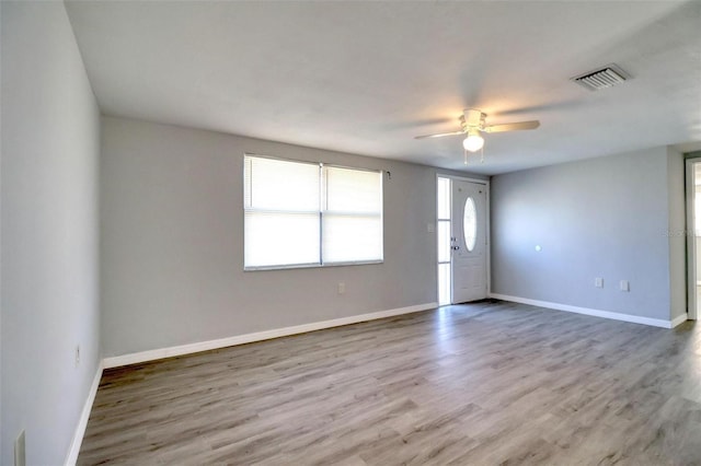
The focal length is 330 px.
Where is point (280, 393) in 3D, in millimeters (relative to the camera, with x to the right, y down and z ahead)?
(-552, 1274, 2605)

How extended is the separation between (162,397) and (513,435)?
2.51 m

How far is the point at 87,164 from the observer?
2.40 m

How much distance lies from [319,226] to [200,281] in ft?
5.18

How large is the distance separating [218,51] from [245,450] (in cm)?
244

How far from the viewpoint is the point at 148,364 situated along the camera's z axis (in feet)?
10.4

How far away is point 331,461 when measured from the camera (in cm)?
182

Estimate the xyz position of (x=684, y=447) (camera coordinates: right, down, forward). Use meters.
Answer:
(1.95, 1.26, 1.92)

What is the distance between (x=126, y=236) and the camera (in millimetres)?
3203

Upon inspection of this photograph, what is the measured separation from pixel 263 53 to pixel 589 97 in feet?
8.64

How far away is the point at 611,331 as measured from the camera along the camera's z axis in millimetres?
4148

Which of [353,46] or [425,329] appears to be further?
[425,329]

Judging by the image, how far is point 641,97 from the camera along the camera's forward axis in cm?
275

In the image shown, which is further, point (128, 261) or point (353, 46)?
point (128, 261)

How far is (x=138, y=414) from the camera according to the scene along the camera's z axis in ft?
7.57

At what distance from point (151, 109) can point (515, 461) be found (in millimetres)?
3824

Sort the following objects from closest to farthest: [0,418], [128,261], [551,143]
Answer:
[0,418] → [128,261] → [551,143]

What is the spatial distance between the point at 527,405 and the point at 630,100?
8.73ft

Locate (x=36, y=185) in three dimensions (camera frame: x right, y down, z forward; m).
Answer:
(-1.25, -0.19, 1.31)

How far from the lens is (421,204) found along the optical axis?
213 inches

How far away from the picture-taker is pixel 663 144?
13.9ft

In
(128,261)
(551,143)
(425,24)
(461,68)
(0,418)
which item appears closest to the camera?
(0,418)
